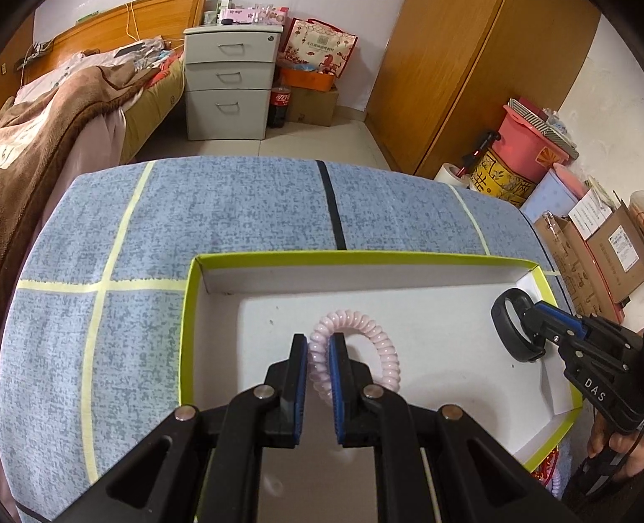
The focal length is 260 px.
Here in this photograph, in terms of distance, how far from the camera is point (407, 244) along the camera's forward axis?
19.0 cm

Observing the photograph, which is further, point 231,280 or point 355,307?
point 355,307

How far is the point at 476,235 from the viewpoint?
22.4cm

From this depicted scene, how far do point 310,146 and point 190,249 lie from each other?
120.9 cm

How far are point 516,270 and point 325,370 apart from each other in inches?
7.58

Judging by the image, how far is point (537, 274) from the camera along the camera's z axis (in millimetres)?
182

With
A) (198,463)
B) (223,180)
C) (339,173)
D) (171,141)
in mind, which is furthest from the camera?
(171,141)

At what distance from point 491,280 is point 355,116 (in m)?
1.66

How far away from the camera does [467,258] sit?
15.6cm

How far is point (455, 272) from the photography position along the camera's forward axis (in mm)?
162

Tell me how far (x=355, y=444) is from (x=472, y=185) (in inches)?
43.67

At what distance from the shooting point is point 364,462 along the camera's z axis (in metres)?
0.10

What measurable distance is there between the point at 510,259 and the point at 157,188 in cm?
28.9

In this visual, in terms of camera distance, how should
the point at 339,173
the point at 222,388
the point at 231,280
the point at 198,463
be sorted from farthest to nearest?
the point at 339,173 > the point at 231,280 > the point at 222,388 > the point at 198,463

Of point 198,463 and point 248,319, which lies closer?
point 198,463

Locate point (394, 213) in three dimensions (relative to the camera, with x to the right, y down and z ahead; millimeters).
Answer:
(60, -41, 206)

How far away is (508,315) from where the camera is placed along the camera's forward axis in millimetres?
158

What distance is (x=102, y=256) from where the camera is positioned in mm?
125

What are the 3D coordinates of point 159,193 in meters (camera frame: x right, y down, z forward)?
(-0.124, -0.054, 0.165)

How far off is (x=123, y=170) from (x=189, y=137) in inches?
43.30

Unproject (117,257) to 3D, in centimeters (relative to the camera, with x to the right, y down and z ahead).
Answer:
(-13.3, -0.5, 12.9)

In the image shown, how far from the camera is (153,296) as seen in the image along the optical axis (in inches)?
4.82

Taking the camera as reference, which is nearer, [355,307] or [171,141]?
[355,307]
